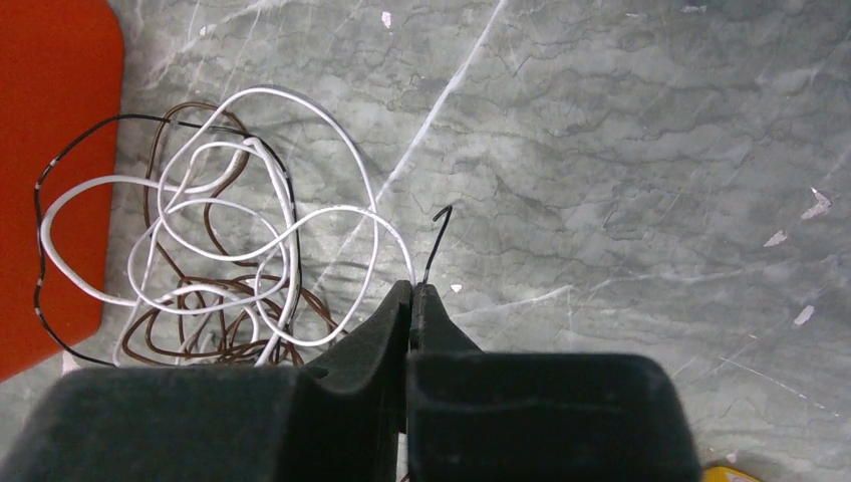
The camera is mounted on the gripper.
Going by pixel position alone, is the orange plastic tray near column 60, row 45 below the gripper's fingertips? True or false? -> False.
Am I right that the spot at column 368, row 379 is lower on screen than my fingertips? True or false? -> True.
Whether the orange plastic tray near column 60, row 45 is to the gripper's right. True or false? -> False.
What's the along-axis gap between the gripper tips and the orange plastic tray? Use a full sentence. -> The orange plastic tray lies ahead of the gripper tips, along the gripper axis, by 0.077 m.
